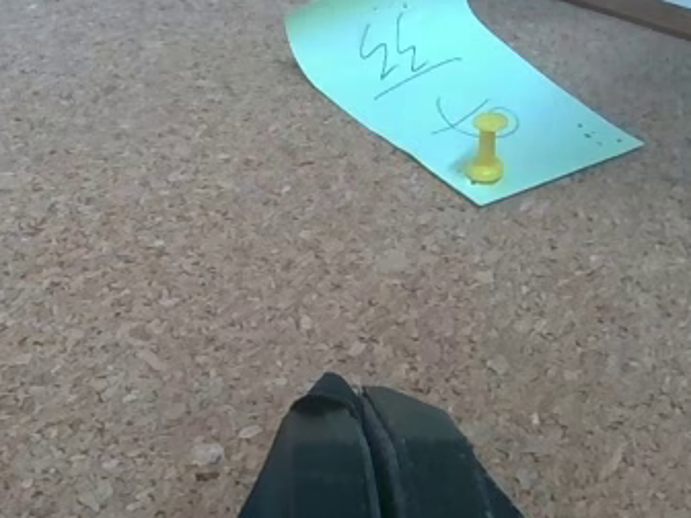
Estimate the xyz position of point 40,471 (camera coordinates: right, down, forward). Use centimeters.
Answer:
(-4.0, 2.8, 10.2)

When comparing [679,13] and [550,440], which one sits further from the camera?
[679,13]

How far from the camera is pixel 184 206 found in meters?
0.152

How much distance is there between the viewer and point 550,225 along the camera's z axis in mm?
161

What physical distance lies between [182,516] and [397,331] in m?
0.048

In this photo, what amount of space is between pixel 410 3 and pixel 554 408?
0.122 m

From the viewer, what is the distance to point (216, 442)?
0.110 metres

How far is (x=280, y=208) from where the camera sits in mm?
155

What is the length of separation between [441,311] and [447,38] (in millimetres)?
98

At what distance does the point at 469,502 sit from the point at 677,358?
0.247ft

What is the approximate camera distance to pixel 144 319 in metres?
0.127

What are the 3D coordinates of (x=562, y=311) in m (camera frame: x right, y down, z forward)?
(0.037, 0.009, 0.141)

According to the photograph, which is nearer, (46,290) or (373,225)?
(46,290)

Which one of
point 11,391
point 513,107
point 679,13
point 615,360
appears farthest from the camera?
point 679,13

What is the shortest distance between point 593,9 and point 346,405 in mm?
199

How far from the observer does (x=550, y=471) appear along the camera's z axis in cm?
11.3

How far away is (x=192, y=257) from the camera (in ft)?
0.461

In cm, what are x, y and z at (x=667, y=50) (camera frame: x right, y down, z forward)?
(8.8, -5.7, 23.6)

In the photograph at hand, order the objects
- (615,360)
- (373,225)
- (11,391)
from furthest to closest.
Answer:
(373,225), (615,360), (11,391)

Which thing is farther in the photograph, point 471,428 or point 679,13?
point 679,13

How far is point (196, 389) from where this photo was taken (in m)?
0.117

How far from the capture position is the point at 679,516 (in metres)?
0.110
